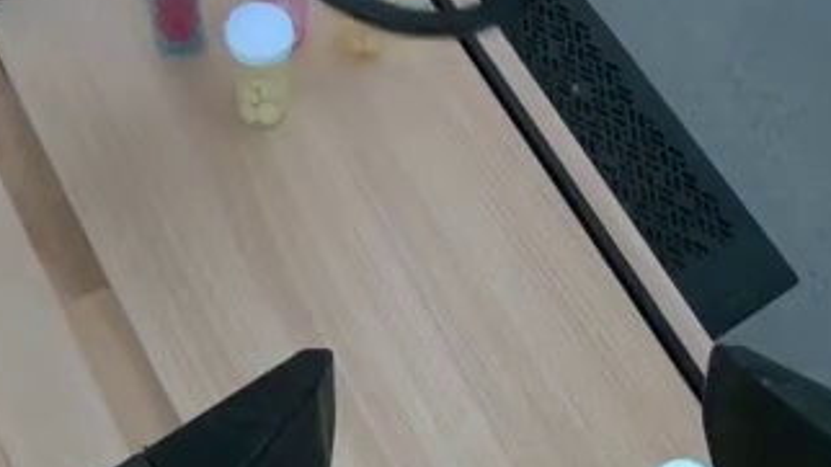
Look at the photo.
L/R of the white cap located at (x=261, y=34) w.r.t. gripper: Left
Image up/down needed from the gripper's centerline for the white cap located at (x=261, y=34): Up
